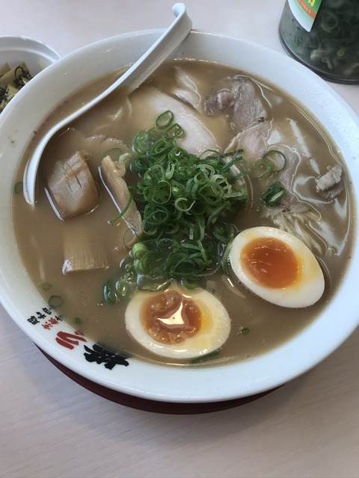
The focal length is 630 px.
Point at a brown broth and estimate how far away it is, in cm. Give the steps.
Location: (231, 294)
Endpoints: (16, 234), (351, 216)
Size in the image = √((351 - 16)² + (234 - 216)²) = 335 px
Real size ≈ 17.9 cm
Distance = focal length · real size / size in the image = 630 · 17.9 / 335 = 33.7 cm
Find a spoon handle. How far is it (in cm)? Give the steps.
Location: (123, 81)
Endpoints: (23, 179), (189, 18)
Size in the image = √((189 - 23)² + (179 - 18)²) = 231 px
Real size ≈ 14.0 cm
Distance = focal length · real size / size in the image = 630 · 14.0 / 231 = 38.2 cm
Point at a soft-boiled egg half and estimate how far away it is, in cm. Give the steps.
Location: (178, 322)
Endpoints: (125, 317), (229, 327)
Size in the image = √((229 - 125)² + (327 - 317)²) = 104 px
Real size ≈ 5.2 cm
Distance = focal length · real size / size in the image = 630 · 5.2 / 104 = 31.5 cm
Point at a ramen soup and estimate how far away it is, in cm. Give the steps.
Location: (189, 219)
Endpoints: (16, 228), (351, 207)
Size in the image = √((351 - 16)² + (228 - 207)²) = 336 px
Real size ≈ 18.0 cm
Distance = focal length · real size / size in the image = 630 · 18.0 / 336 = 33.8 cm
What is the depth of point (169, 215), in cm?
33.3
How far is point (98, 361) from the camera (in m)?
0.293
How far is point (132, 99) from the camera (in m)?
0.393
